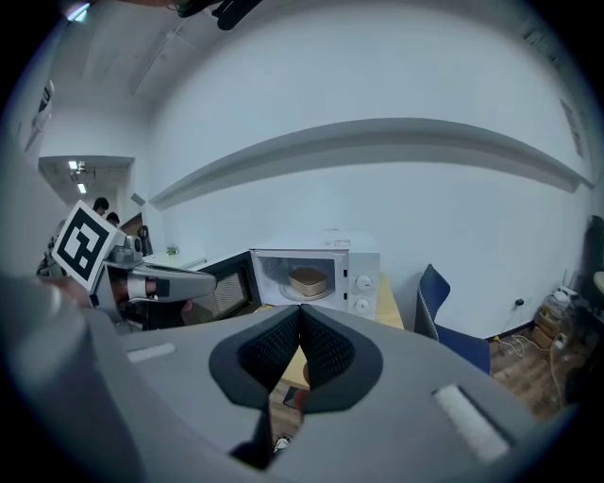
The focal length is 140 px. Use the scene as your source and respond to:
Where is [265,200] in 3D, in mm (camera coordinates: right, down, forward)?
(-236, -246, 888)

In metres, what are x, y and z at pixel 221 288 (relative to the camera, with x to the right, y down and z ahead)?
(-0.257, 0.158, 0.404)

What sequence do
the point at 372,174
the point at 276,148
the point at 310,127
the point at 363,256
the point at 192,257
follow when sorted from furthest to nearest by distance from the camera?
1. the point at 192,257
2. the point at 276,148
3. the point at 372,174
4. the point at 310,127
5. the point at 363,256

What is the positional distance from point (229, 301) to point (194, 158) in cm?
110.6

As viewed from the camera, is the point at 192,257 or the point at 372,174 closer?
the point at 372,174

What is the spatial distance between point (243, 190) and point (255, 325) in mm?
1026

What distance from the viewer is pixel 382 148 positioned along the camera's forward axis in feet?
1.95

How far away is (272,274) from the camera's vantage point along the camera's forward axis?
651 millimetres

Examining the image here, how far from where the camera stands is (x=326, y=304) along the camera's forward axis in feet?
1.54

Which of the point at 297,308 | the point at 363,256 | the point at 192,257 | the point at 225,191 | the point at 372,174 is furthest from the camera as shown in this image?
the point at 192,257

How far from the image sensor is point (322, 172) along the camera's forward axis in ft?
2.39

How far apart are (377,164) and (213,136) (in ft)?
3.43

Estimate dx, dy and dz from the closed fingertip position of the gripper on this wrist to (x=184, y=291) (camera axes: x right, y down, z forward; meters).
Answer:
(-0.125, 0.007, 0.021)

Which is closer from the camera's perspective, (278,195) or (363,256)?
(363,256)

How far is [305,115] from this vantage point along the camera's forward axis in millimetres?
551

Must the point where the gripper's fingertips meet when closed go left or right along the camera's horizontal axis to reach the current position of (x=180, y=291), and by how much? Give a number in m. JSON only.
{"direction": "left", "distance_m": 0.127}

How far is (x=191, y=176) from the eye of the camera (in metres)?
0.97

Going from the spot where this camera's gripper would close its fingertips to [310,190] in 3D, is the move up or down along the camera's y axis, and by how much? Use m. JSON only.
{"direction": "up", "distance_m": 0.325}

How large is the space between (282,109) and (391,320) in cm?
102.9

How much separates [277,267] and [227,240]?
24.67 inches

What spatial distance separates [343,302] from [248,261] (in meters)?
0.35

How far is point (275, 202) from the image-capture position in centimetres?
86.6

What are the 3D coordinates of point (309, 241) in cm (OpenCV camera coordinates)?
(2.5, 0.9, 52.5)

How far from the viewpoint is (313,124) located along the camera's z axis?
0.55 m

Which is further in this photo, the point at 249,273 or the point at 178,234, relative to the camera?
the point at 178,234

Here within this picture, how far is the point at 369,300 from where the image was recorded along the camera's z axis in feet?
1.16

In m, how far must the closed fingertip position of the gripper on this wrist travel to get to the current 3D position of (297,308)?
0.005
